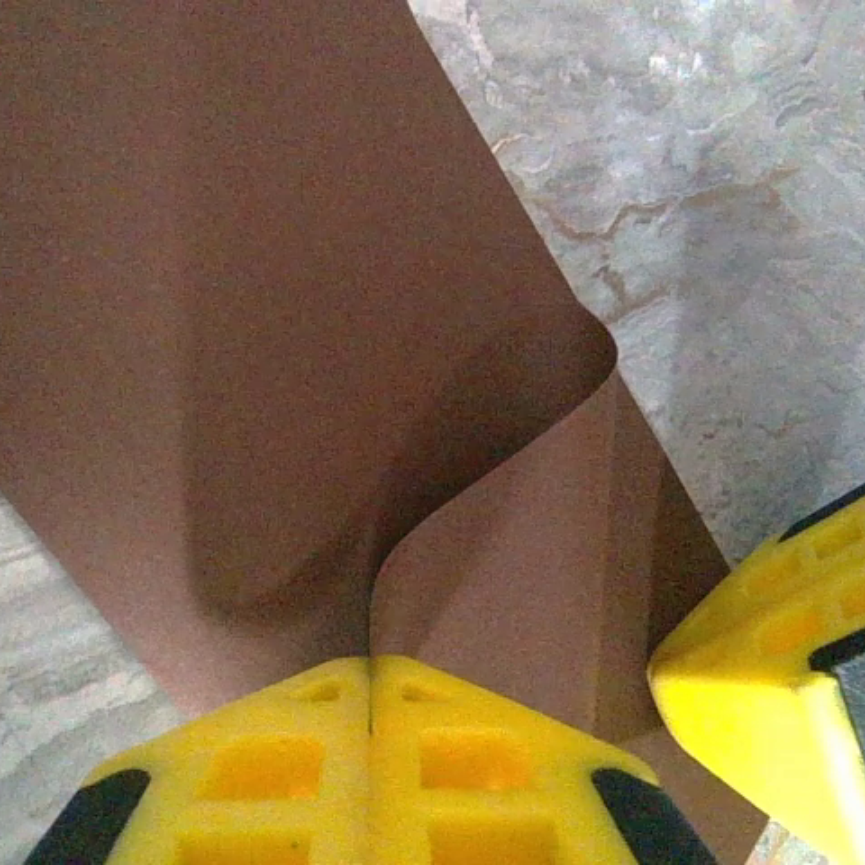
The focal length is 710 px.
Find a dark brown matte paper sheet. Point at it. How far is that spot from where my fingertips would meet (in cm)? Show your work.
Where the fingertips would meet: at (366, 699), depth ≈ 9.3 cm
Dark brown matte paper sheet: at (206, 262), depth ≈ 10.1 cm
Forward = object depth − fingertip depth = 10.1 − 9.3 = 0.8 cm
Right of the fingertips ≈ -2.3 cm
Down from the fingertips ≈ -6.0 cm
Straight-line distance = √(forward² + right² + down²) = √(0.8² + (-2.3)² + (-6.0)²) = 6.5 cm
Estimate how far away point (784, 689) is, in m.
0.10
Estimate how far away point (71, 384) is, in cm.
9.3
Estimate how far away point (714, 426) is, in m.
0.14
